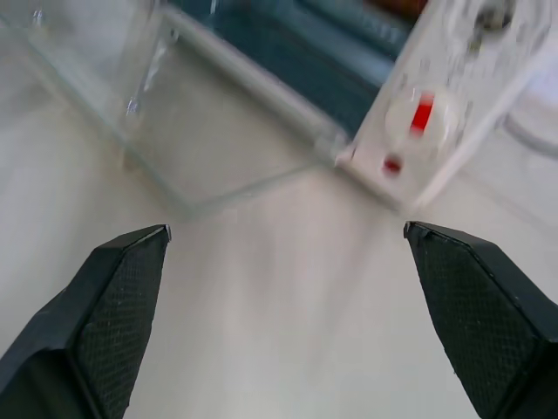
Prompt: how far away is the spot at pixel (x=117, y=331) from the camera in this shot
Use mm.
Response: Roughly 68 millimetres.

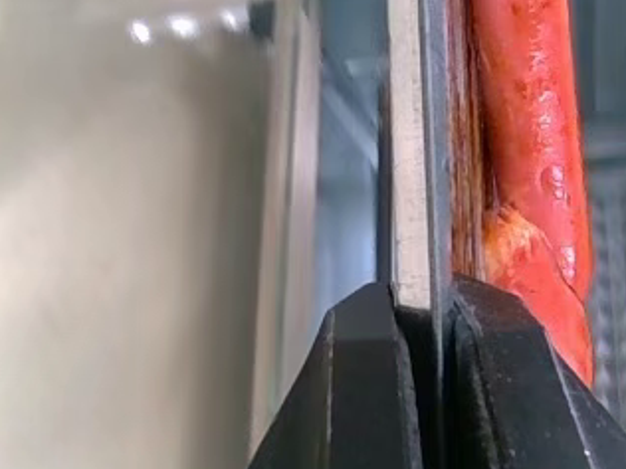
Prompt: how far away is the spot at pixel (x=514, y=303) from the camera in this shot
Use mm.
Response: Roughly 78 millimetres.

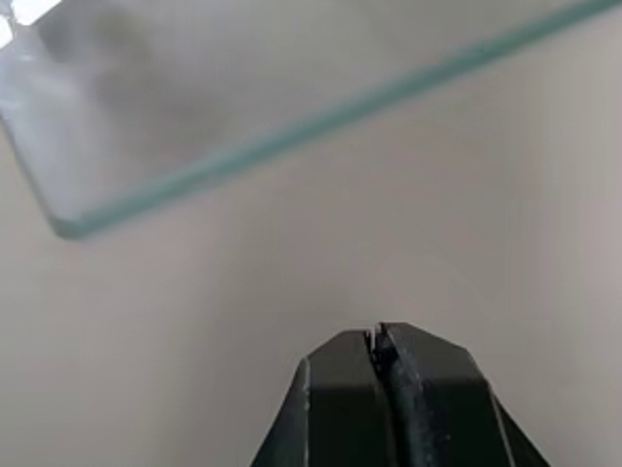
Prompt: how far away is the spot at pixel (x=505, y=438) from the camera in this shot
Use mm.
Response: Roughly 69 millimetres.

